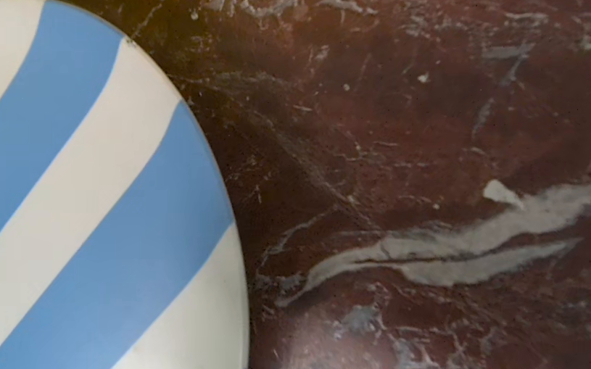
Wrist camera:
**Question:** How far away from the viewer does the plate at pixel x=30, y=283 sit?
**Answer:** Looks like 0.17 m.

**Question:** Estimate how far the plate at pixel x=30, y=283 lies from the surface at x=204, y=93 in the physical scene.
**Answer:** About 0.09 m.

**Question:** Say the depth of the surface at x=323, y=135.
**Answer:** That's 0.17 m.

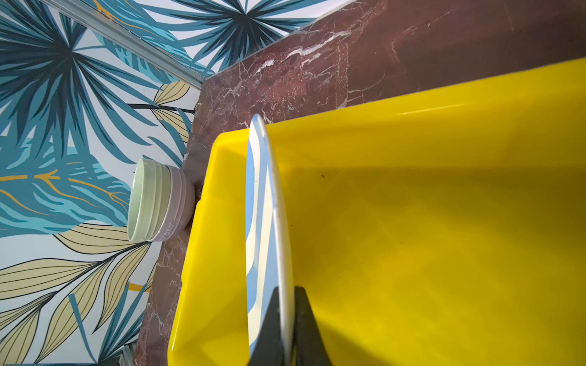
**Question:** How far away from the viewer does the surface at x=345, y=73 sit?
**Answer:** Looks like 0.27 m.

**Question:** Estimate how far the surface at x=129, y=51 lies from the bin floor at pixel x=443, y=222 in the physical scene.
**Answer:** About 0.72 m.

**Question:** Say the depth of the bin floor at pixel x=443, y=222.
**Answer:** That's 0.16 m.

